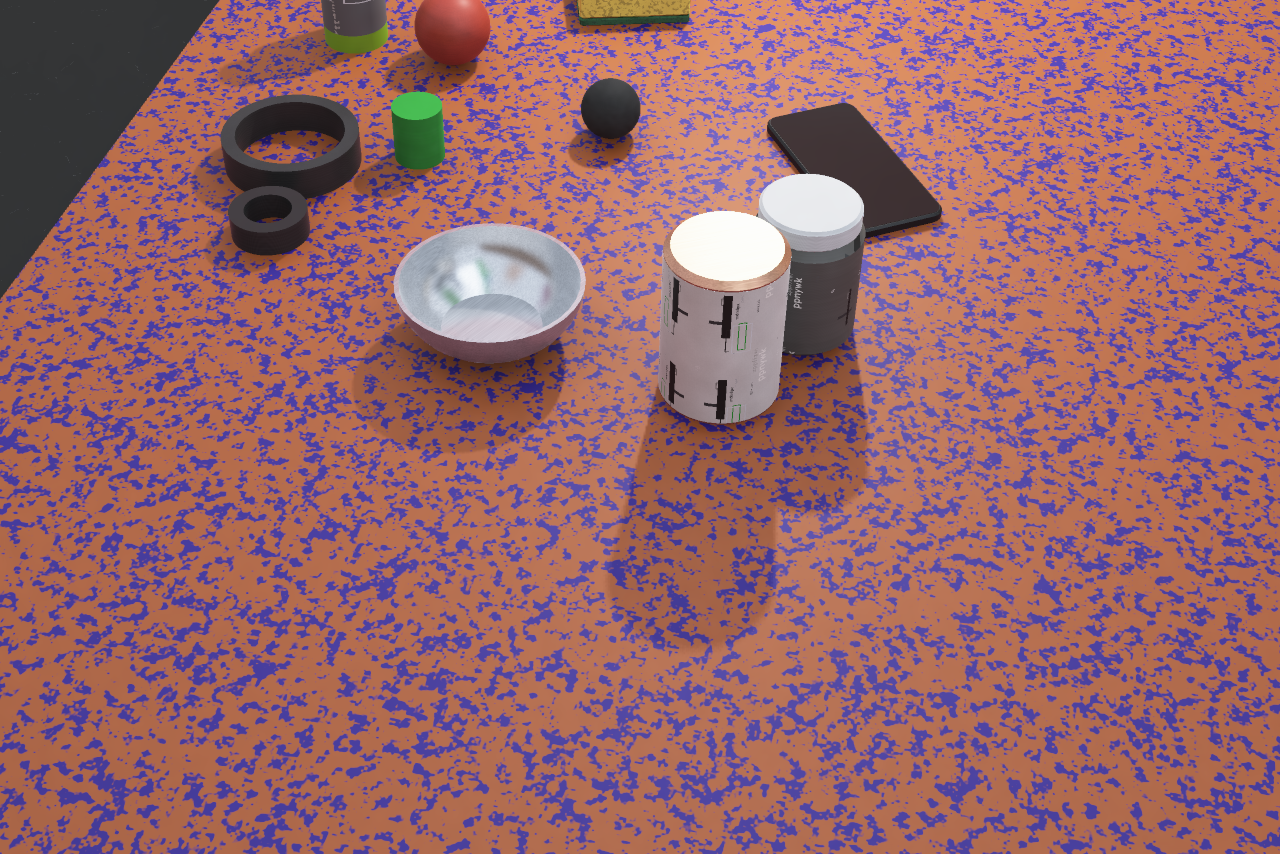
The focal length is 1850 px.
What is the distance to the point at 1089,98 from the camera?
138.3cm

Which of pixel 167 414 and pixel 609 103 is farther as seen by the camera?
pixel 609 103

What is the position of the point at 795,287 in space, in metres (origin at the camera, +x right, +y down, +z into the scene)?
(0.094, -0.084, 1.116)

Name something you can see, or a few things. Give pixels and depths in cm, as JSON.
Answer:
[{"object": "cylinder", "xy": [418, 130], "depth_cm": 127.6}, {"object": "ball", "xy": [610, 108], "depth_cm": 130.0}]

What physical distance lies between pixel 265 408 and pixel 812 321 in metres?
0.34

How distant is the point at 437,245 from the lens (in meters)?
1.18

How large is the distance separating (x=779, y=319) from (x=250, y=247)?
373 millimetres

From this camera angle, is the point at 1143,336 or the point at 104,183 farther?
the point at 104,183

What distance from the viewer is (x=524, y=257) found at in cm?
119.0

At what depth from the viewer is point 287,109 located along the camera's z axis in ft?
4.32

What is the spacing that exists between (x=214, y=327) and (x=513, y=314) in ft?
0.62

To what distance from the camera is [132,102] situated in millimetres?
2984

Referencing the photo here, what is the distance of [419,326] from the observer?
3.649 feet

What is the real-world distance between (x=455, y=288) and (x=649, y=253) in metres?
0.14

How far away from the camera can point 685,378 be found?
1.09 m

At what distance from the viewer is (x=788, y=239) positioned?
1098 mm

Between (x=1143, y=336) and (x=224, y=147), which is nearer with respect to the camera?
(x=1143, y=336)

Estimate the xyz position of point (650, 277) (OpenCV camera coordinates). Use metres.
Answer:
(0.007, -0.098, 1.214)
